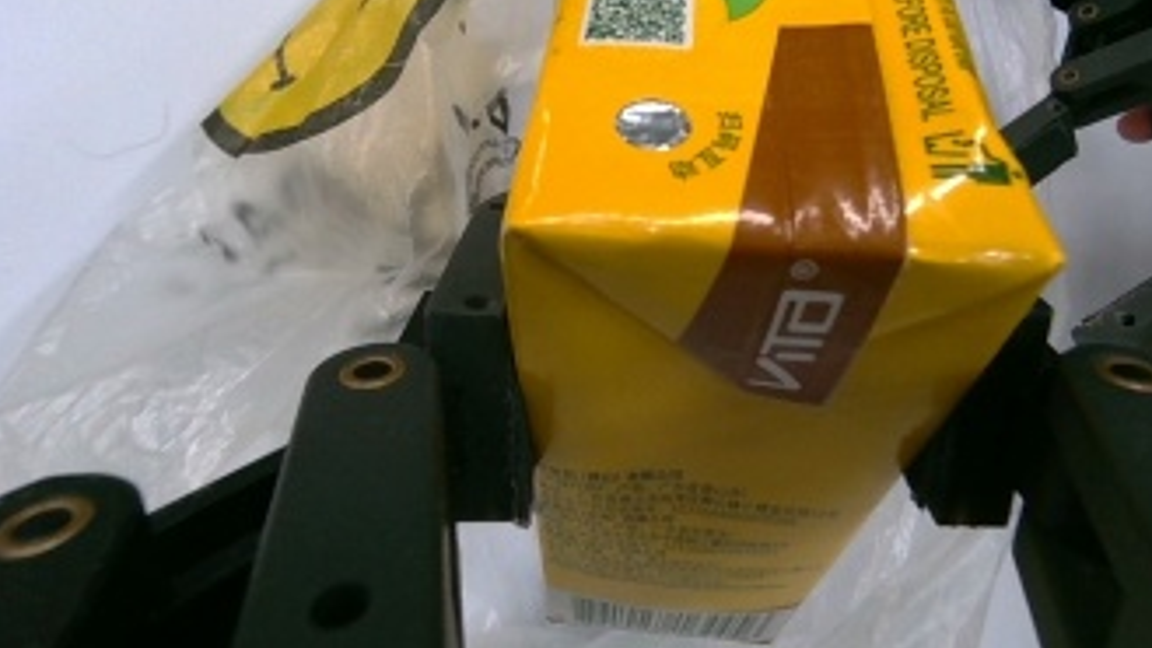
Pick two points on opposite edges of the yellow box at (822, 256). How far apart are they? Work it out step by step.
True span ≈ 4.3 cm
Edge pixels: (505, 225), (1049, 279)
Span in pixels = √((1049 − 505)² + (279 − 225)²) = 547 px
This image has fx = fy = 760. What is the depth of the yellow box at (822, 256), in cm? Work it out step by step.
Distance = focal length × true span / span in pixels = 760 × 4.3 / 547 = 6.0 cm
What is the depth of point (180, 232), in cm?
18.1
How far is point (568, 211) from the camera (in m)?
0.06
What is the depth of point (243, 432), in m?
0.14
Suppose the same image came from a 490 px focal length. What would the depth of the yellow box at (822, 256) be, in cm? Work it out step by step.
Distance = focal length × true span / span in pixels = 490 × 4.3 / 547 = 3.9 cm
